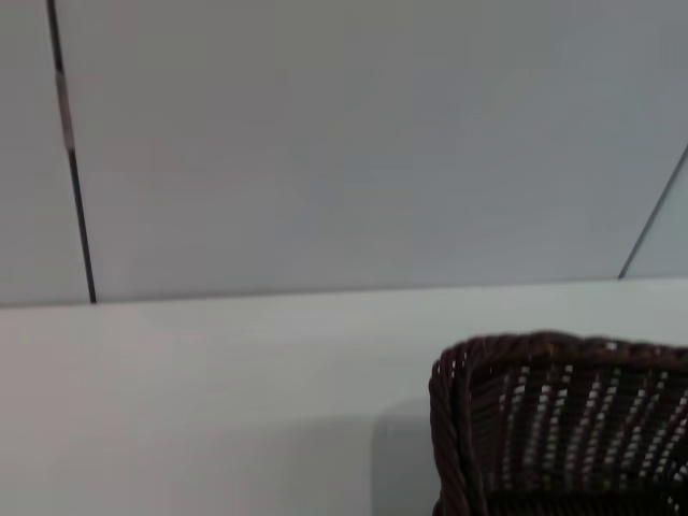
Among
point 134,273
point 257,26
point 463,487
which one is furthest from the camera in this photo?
point 134,273

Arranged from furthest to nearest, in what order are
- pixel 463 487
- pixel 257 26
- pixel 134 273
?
pixel 134 273, pixel 257 26, pixel 463 487

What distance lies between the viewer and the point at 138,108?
44.1 cm

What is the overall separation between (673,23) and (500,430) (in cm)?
31.2

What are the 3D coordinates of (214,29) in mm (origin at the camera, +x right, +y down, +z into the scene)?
(-77, -145, 414)

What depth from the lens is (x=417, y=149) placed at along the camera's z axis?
19.84 inches

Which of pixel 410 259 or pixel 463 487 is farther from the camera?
pixel 410 259

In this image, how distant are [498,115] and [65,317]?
380 millimetres

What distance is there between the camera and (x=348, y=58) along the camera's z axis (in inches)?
17.44

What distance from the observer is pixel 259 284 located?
1.884ft

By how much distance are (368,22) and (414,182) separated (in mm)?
140

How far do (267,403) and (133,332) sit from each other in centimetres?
13.0

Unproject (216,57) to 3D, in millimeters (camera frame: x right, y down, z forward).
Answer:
(-78, -132, 426)

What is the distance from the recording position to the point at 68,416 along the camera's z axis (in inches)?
18.44

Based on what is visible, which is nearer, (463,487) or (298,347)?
(463,487)

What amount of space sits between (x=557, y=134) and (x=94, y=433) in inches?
16.12

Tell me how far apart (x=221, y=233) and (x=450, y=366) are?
240 mm

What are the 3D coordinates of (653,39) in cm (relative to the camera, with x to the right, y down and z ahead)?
(22.6, -15.9, 47.4)

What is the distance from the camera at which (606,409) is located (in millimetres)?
434

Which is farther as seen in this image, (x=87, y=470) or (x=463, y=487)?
(x=87, y=470)

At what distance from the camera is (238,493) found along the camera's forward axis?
0.436m

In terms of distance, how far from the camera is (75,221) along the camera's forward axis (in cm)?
49.5

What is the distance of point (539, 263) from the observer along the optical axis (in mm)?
617
